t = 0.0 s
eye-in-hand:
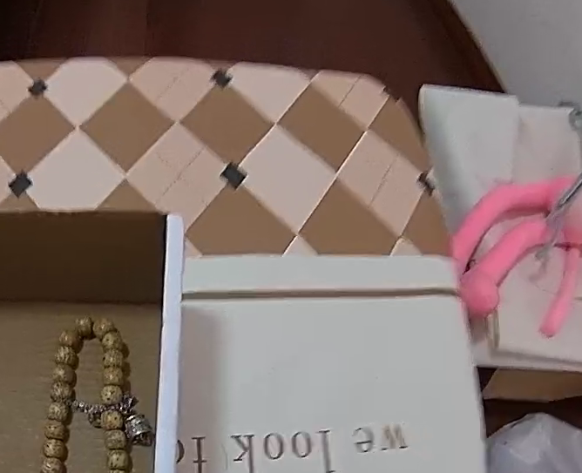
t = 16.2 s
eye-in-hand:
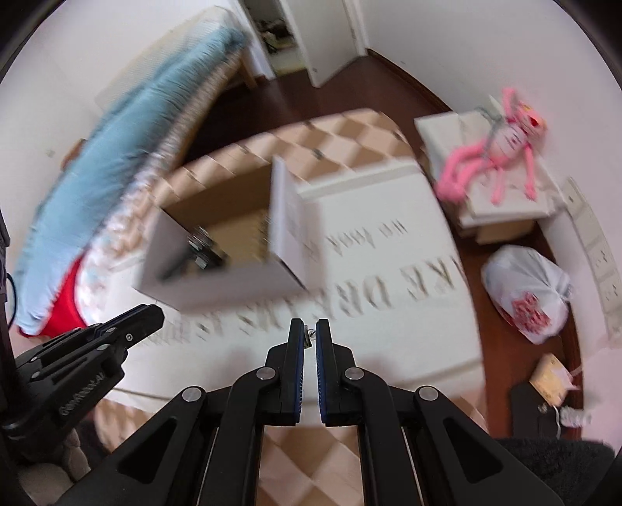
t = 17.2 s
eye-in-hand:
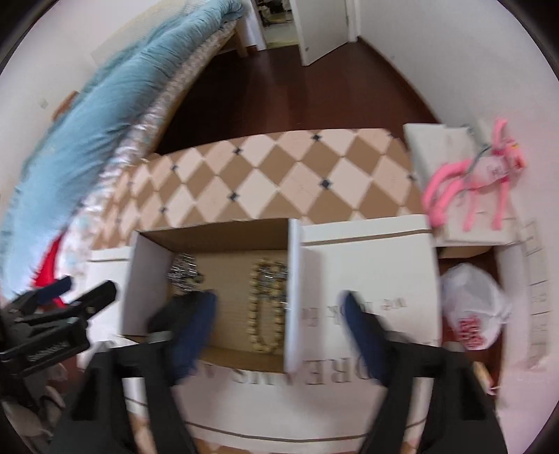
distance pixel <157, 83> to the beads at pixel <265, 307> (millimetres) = 692
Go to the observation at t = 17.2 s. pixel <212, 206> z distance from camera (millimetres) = 280
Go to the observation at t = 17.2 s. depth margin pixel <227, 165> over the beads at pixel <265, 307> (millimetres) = 86
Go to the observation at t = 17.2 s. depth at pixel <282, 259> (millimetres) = 231
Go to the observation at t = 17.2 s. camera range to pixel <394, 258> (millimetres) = 208
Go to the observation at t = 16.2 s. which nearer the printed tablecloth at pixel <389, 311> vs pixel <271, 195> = printed tablecloth at pixel <389, 311>
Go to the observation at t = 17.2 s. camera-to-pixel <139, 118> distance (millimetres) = 453
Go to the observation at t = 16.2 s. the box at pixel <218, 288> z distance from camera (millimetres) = 216
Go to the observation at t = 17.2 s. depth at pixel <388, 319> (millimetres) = 188
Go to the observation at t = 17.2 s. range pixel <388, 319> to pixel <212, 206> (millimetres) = 254
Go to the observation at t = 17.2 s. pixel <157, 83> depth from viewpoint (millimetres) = 454
